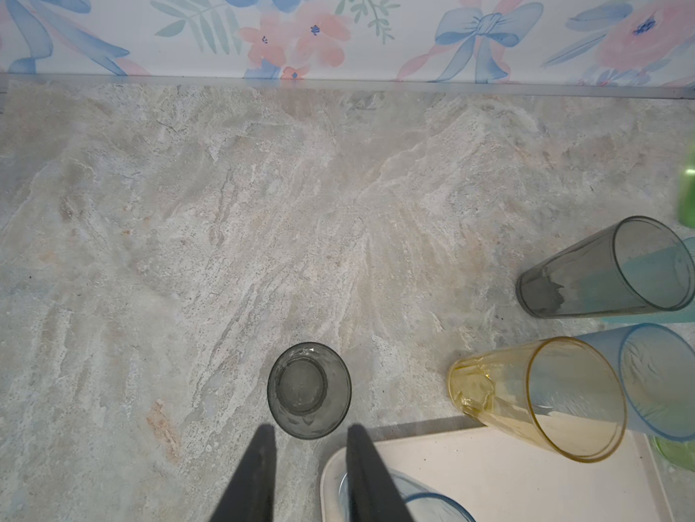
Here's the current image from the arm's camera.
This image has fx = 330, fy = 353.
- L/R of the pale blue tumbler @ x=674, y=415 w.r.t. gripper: Right.
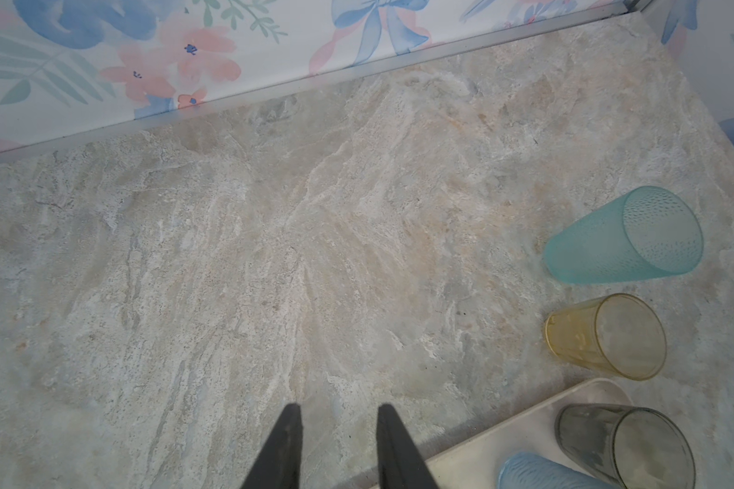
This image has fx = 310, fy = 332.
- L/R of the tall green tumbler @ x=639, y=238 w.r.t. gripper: Right.
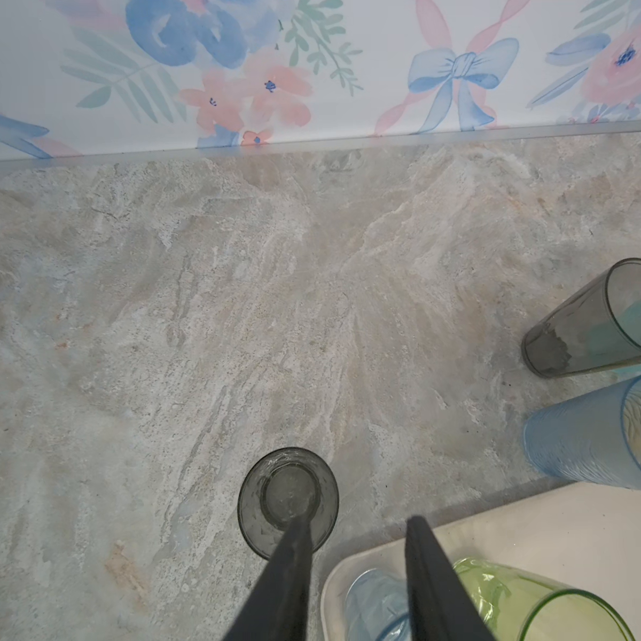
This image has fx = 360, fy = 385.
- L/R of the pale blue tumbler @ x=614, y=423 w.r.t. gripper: Right.
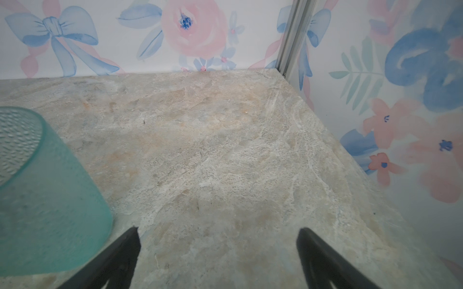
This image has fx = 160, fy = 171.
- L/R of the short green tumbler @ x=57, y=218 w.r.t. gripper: Left.
